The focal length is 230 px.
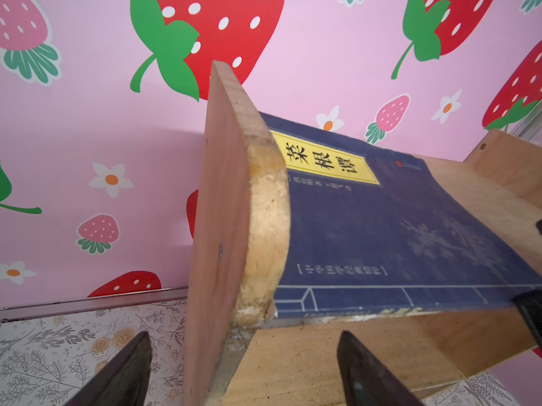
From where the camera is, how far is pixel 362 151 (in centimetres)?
21.6

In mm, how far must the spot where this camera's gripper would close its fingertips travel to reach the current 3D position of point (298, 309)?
27

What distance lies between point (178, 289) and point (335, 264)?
0.54 m

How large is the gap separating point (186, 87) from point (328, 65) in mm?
224

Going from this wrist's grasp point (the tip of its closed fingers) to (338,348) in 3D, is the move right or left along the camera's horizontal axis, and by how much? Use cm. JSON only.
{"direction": "right", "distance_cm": 3.9}

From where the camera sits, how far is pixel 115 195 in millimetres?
362

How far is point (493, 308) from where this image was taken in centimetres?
13.9

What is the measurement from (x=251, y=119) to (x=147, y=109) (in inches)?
11.24

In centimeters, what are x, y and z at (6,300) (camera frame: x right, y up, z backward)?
(-53.1, -18.2, -38.9)

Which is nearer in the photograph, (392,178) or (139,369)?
(139,369)

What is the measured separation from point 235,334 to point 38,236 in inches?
18.24

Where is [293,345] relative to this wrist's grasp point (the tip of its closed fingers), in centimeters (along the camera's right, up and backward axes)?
(4.0, -12.5, -21.3)

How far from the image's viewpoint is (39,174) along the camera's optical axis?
301 millimetres

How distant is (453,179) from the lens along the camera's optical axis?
0.30 meters

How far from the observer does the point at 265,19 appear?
1.023 ft

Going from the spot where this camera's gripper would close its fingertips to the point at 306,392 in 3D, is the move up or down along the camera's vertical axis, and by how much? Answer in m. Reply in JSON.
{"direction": "down", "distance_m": 0.156}

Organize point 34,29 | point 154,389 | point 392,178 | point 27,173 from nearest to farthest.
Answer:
1. point 392,178
2. point 34,29
3. point 27,173
4. point 154,389

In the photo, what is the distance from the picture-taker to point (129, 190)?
14.50 inches

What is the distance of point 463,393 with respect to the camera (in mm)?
573

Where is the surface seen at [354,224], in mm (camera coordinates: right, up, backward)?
(48, -13, -139)

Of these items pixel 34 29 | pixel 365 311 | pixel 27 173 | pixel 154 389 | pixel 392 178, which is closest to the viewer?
pixel 365 311

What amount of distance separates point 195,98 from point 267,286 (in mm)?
323

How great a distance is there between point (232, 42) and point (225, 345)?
1.114ft

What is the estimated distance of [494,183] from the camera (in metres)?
0.34

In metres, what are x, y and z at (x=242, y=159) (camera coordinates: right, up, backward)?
(-0.011, 0.015, -0.086)

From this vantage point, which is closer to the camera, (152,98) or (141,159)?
(152,98)

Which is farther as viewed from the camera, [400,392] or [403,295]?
[403,295]
